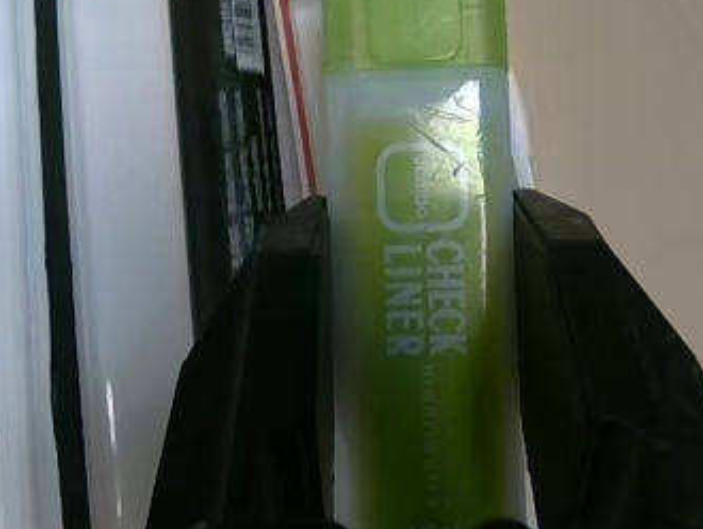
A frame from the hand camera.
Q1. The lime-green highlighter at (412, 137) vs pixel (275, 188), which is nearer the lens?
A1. The lime-green highlighter at (412, 137)

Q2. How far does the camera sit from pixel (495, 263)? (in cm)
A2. Approx. 10.9 centimeters

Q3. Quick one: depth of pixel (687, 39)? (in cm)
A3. Approx. 15.7 centimeters

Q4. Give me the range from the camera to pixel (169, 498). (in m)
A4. Approx. 0.074 meters

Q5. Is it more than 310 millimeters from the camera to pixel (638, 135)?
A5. No

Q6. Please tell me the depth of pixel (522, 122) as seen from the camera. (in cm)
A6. Approx. 15.5 centimeters

